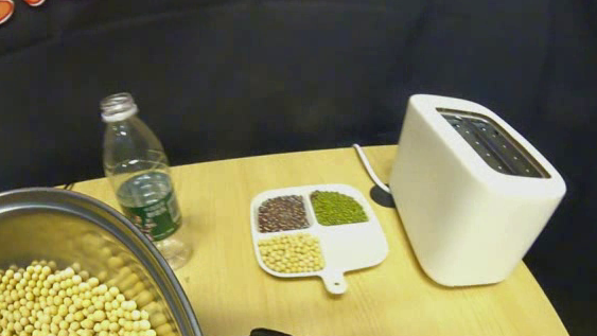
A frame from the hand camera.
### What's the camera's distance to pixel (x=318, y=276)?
31.4 centimeters

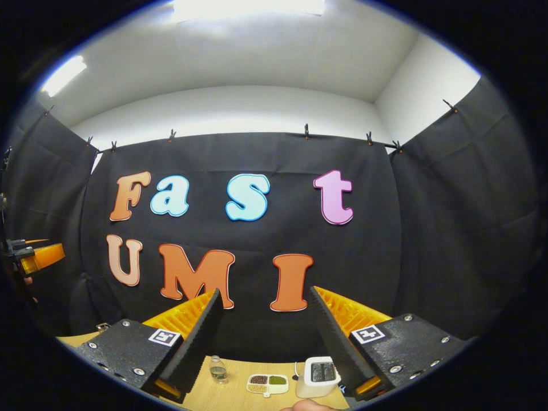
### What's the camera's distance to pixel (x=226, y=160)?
83.4 centimeters

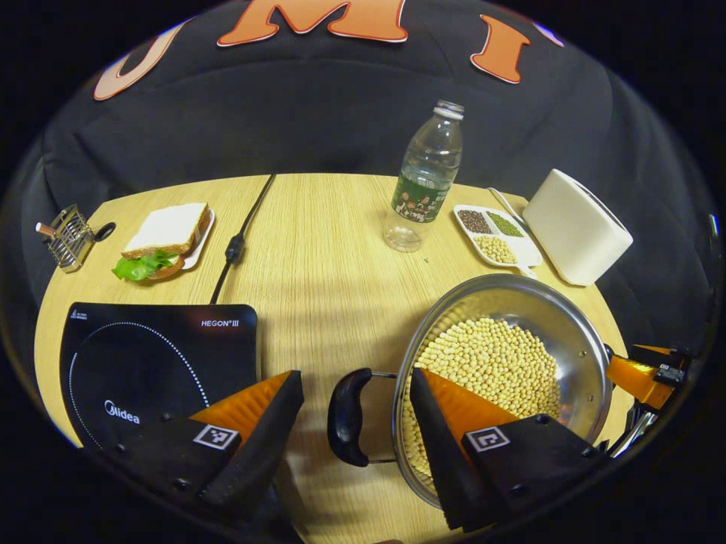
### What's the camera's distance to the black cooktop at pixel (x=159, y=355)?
13.6 centimeters

